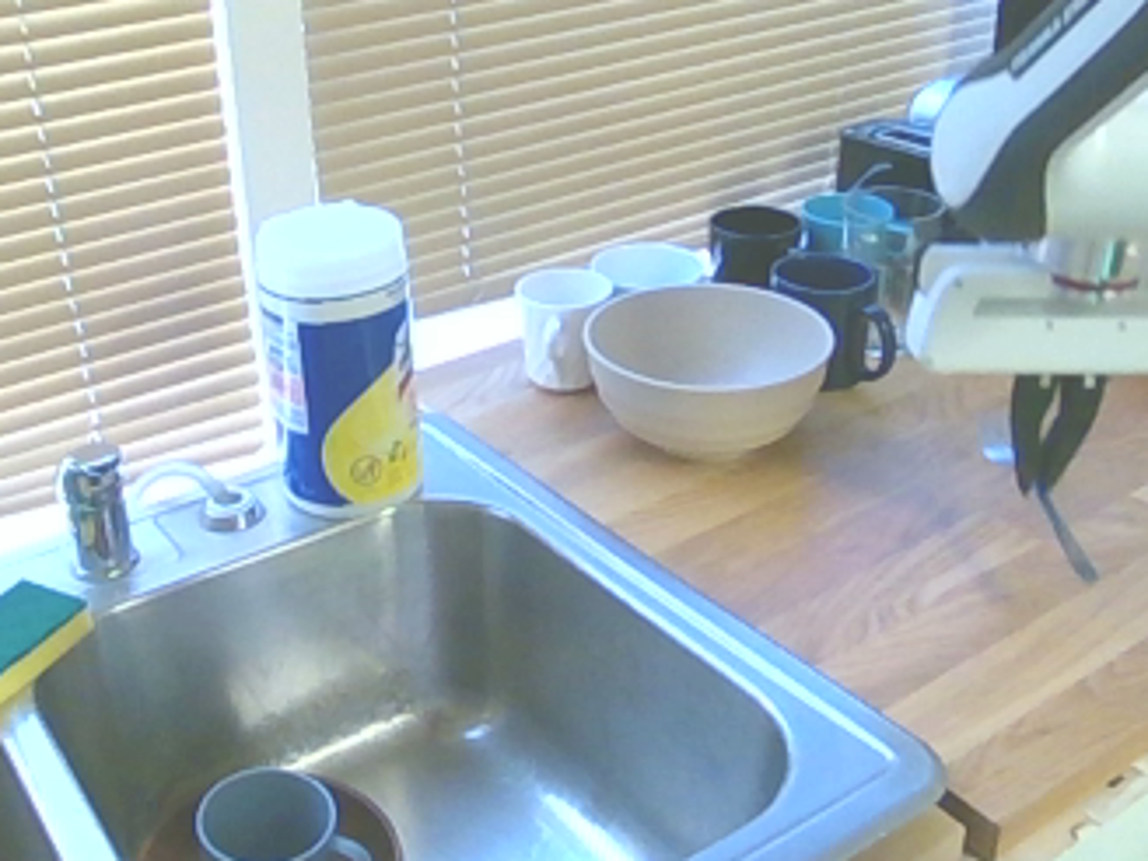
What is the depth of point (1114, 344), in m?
0.848
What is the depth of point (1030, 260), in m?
0.826
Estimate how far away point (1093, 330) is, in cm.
84.5
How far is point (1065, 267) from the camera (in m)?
0.809
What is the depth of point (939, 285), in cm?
83.9
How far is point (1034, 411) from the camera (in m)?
0.879
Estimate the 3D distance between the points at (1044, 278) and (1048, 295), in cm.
1.4
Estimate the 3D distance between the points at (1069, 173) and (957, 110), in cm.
6.4
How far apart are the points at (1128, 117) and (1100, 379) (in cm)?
24.9
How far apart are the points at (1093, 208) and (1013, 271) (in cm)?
14.6
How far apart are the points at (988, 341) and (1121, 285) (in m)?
0.081
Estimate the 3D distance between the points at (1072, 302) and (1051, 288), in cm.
2.1
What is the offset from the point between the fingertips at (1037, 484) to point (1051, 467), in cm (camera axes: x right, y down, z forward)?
0.0, -1.4, -1.9
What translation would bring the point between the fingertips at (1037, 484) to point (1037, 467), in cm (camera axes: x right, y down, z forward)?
-0.9, -1.4, -1.9
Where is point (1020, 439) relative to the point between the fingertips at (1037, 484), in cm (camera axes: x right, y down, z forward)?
-1.7, -3.2, -1.1
